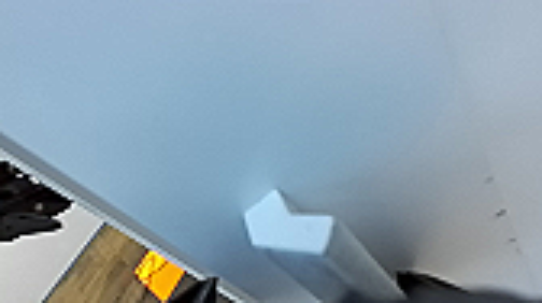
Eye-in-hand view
- Find the distance between the point at (24, 217) and the point at (14, 178). (Unit: centimeters) A rough figure will do. Tell me briefly.
- Close to 6 cm.
- Let me know the depth of the point at (33, 191). (Unit: centimeters) A rough figure will do. Tell me briefly.
- It's 39 cm away.
- Find the depth of the point at (30, 201). (Unit: centimeters) A rough figure will do. Tell me briefly.
- About 38 cm from the camera.
- Please tell me the depth of the point at (24, 217) as seen from the camera. (Unit: centimeters) A rough figure will do. Tell me briefly.
- About 37 cm.
- If I'm looking through this camera, how far away is the point at (17, 220)? (Unit: centimeters) A rough figure will do. Tell me briefly.
- The camera is 37 cm from the point at (17, 220).
- The point at (14, 178): less than 20 cm from camera?
- no
- Not the pixel distance, the real one: how far is the point at (30, 201) from the point at (17, 220)? (Unit: centimeters) A rough figure will do. Tell me briefly.
- Close to 3 cm.
